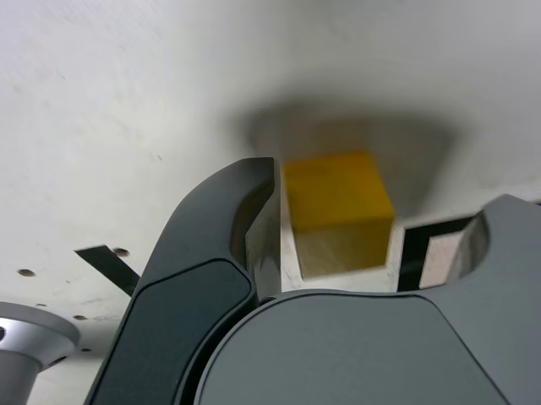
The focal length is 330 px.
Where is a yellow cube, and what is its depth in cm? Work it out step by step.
Location: (341, 207)
Opposite edges: (292, 221), (390, 204)
Apparent size = sqrt((390 - 292)^2 + (221 - 204)^2) = 99 px
Actual size: about 3.6 cm
Distance from the camera = focal length * actual size / apparent size = 330 * 3.6 / 99 = 12.0 cm
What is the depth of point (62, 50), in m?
0.11
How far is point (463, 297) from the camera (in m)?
0.06
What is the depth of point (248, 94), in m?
0.12
